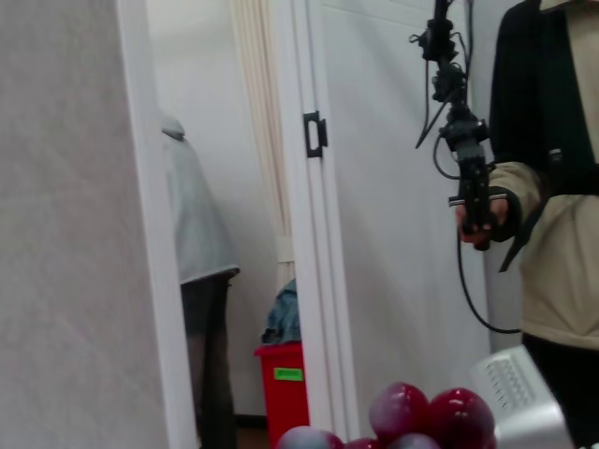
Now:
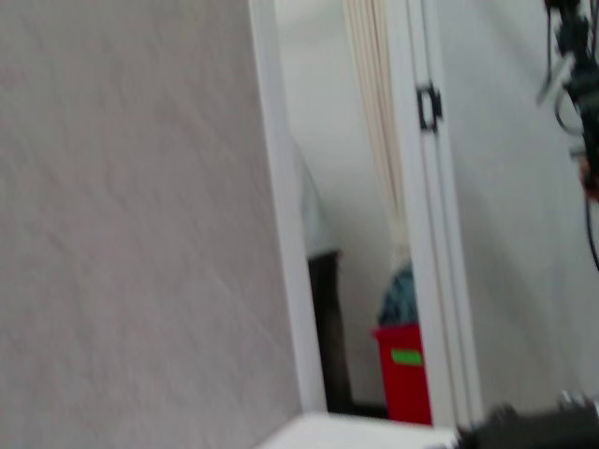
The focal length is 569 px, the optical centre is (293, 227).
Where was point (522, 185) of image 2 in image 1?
[400, 208]
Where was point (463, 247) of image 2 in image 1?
[345, 269]
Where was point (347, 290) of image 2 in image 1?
[232, 304]
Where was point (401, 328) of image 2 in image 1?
[284, 346]
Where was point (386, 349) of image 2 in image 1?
[268, 366]
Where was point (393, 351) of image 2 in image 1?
[275, 368]
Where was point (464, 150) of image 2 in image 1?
[347, 173]
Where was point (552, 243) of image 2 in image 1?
[426, 263]
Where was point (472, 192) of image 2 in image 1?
[353, 214]
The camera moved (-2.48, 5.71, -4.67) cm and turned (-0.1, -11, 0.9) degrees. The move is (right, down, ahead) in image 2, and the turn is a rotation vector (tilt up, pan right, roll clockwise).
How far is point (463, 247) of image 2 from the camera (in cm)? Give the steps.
Match in image 1: (345, 269)
Lens distortion: small
With the camera's turn undone = (345, 269) rotated by (0.1, 11, -0.9) degrees = (459, 268)
Parallax in y = 268 - 247 = 21 px
Pixels from centre = 268 - 227 = 41 px
Depth = (focal length * move down - pixels from centre * move ahead) / parallax = (569 * 5.71 - 41 * (-4.67)) / 21 = (3248.99 - (-191.47)) / 21 = 3440.46 / 21 = 163.8 cm
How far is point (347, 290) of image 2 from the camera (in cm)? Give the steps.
Match in image 1: (232, 304)
Lens distortion: small
With the camera's turn undone = (232, 304) rotated by (0.1, 11, -0.9) degrees = (343, 303)
Parallax in y = 303 - 290 = 13 px
Pixels from centre = 303 - 227 = 76 px
Depth = (focal length * move down - pixels from centre * move ahead) / parallax = (569 * 5.71 - 76 * (-4.67)) / 13 = (3248.99 - (-354.92)) / 13 = 3603.91 / 13 = 277.2 cm
